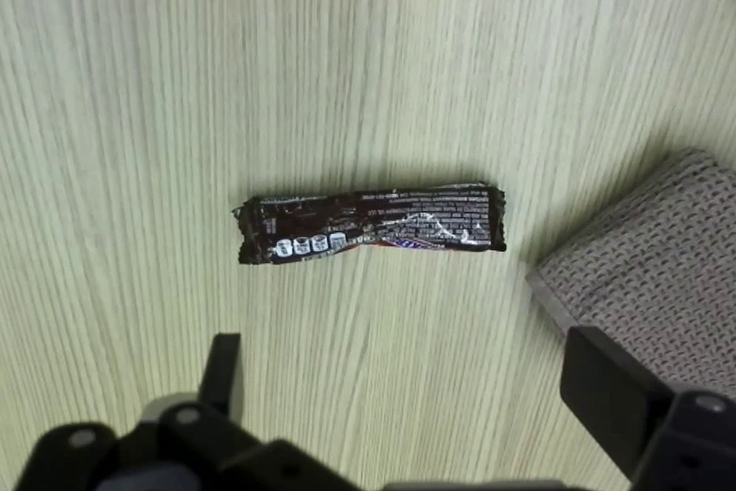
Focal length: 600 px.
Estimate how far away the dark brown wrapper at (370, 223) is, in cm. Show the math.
True size ≈ 12.3 cm
Opposite edges: (240, 231), (501, 216)
Apparent size = √((501 − 240)² + (231 − 216)²) = 261 px
Distance from the camera = focal length × true size ÷ apparent size = 600 × 12.3 ÷ 261 = 28.3 cm
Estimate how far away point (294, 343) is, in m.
0.348
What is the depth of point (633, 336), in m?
0.283
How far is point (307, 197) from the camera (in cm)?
28.7
